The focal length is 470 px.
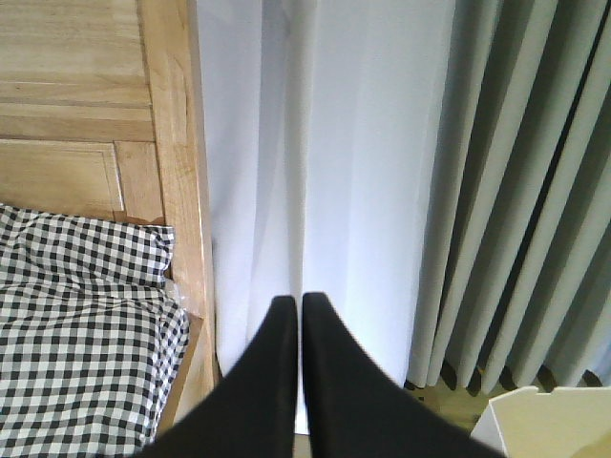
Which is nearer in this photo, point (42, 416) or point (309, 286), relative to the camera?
point (42, 416)

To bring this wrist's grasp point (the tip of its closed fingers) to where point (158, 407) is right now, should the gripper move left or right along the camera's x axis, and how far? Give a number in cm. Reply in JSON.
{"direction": "left", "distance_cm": 18.4}

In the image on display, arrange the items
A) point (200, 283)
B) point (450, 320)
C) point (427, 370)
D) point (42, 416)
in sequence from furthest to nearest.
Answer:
point (427, 370)
point (450, 320)
point (200, 283)
point (42, 416)

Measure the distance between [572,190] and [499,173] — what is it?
20.7 centimetres

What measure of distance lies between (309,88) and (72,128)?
1.197ft

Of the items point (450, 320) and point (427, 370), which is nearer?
point (450, 320)

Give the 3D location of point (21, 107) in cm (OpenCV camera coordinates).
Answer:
(-40.1, -15.0, 70.2)

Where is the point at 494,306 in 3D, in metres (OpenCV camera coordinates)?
(0.458, 0.224, 1.096)

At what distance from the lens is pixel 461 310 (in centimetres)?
117.0

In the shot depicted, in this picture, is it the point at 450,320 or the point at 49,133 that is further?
the point at 450,320

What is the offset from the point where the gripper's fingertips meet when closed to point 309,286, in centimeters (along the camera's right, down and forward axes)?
(2.8, 11.4, 76.1)

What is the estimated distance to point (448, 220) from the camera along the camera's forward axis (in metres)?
0.971

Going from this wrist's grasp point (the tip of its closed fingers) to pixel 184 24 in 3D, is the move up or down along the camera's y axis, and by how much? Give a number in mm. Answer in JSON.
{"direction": "up", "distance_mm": 279}

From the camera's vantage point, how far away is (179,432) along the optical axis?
0.064 metres

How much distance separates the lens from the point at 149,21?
64.0cm

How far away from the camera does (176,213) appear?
0.773 m

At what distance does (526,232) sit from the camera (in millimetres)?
1015

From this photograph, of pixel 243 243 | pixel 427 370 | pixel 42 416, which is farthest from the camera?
pixel 427 370

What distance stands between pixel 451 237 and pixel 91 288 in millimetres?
692

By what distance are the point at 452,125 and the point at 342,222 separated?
0.276m

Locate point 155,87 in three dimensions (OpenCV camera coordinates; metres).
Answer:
(-0.198, -0.174, 0.678)

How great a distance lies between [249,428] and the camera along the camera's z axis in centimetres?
6.4

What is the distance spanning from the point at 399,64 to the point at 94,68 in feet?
1.514

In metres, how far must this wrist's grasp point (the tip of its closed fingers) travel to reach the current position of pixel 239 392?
0.046

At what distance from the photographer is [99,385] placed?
1.923 ft

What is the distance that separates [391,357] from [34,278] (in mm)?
676

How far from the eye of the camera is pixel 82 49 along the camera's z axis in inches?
26.06
